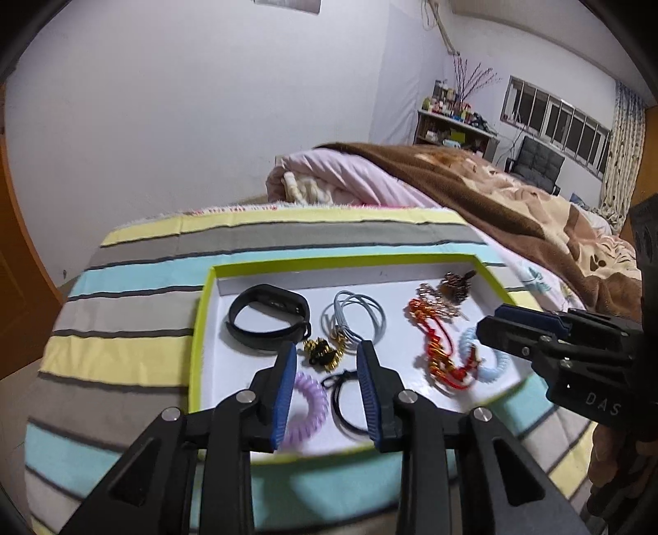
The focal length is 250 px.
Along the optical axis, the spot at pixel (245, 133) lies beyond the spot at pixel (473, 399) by 0.864 m.
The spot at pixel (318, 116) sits 1.232 m from the camera.
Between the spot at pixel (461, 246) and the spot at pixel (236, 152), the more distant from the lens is the spot at pixel (236, 152).
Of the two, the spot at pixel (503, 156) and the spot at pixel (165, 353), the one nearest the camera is the spot at pixel (165, 353).
